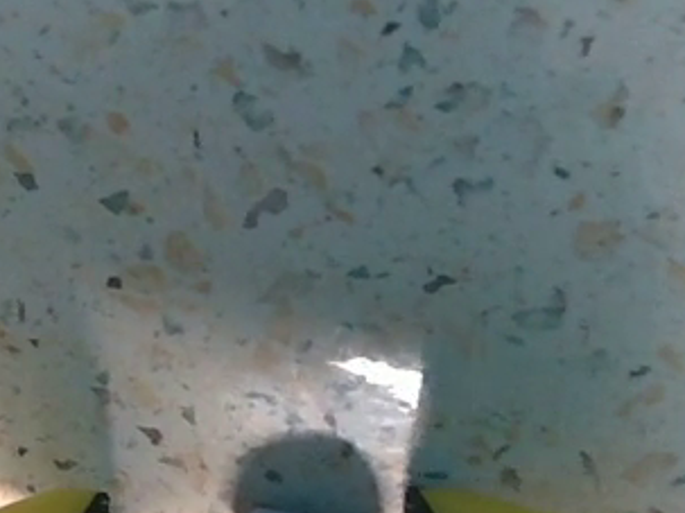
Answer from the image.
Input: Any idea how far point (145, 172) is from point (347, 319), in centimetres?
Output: 2.4 cm.
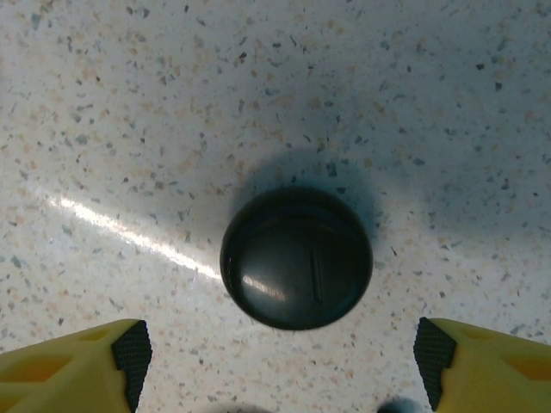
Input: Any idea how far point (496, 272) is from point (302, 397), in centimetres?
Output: 9.4 cm.
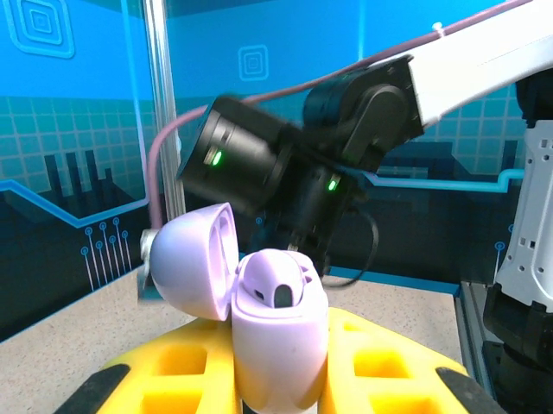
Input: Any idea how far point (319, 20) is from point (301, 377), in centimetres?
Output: 76.0 cm.
